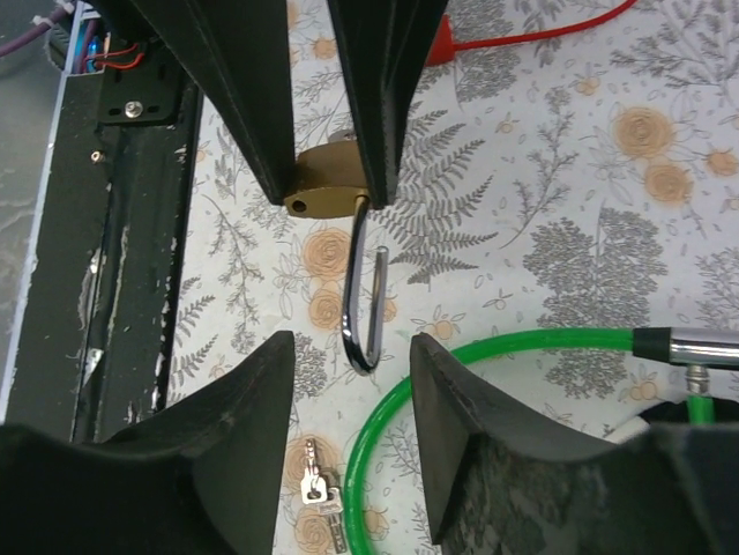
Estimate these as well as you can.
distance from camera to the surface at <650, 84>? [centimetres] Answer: 36.5 centimetres
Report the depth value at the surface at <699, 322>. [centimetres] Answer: 32.3 centimetres
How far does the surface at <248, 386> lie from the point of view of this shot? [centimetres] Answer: 9.9 centimetres
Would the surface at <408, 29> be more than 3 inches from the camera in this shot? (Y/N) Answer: Y
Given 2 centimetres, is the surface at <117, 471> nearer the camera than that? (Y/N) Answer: N
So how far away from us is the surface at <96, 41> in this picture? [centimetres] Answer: 44.0 centimetres
